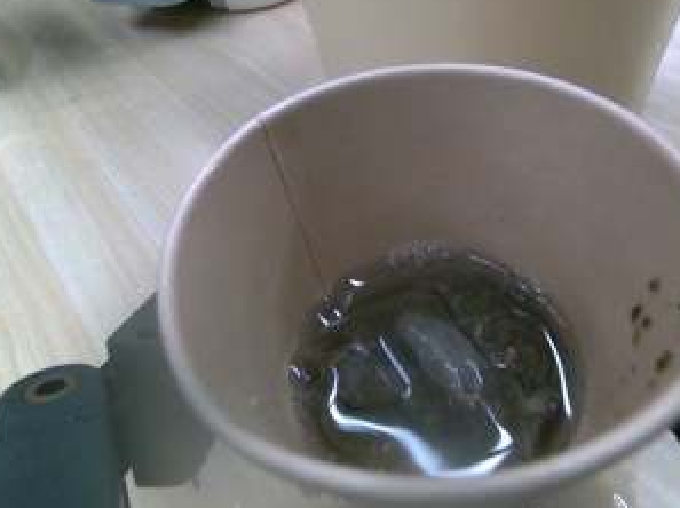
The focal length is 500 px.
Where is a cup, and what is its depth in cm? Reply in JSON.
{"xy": [564, 21], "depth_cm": 13.4}
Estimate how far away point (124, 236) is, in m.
0.185
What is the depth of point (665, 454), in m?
0.121
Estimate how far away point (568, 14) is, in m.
0.132
